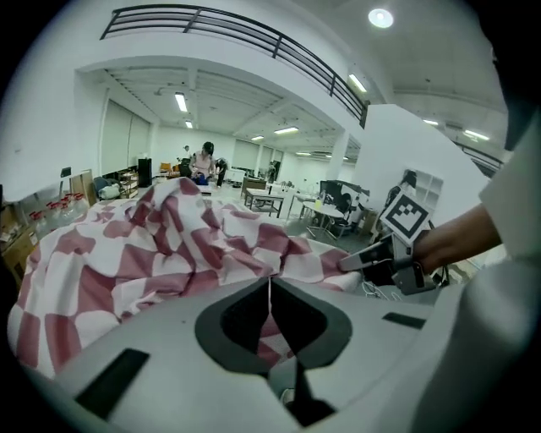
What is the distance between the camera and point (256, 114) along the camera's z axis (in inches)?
129.78

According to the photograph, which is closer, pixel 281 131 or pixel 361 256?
pixel 361 256

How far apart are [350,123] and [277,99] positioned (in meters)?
1.856

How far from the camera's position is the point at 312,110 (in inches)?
83.45

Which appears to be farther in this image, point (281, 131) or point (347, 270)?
point (281, 131)

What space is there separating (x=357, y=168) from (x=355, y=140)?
800 millimetres

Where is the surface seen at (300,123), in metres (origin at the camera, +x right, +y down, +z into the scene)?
(0.935, -2.842, 3.351)

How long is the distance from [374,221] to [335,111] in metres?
2.772

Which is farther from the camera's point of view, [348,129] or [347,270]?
[348,129]

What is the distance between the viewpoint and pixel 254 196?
7.187 ft

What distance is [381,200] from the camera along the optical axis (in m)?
2.574

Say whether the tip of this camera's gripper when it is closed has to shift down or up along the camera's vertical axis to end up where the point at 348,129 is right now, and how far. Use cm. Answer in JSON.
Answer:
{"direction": "up", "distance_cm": 218.1}

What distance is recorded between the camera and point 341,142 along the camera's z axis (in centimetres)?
266.0

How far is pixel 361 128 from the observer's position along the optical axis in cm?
266.0

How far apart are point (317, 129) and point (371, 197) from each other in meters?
2.641

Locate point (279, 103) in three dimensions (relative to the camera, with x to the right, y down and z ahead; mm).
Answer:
(210, -2528, 2321)

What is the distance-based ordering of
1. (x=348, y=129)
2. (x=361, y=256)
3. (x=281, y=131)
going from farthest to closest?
(x=281, y=131) → (x=348, y=129) → (x=361, y=256)

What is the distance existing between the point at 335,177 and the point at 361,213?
111.8 cm

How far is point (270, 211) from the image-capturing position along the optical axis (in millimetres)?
2685

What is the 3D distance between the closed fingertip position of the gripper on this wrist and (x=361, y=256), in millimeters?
160

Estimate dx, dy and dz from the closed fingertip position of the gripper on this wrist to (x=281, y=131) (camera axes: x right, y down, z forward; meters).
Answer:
(0.375, -2.768, 3.556)

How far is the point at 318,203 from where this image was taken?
149.5 cm

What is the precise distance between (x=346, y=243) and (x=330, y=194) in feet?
3.459

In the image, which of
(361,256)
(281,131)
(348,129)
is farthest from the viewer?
(281,131)

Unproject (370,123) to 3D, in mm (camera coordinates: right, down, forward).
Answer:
(2804, -2582, 2518)

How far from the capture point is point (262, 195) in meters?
2.254
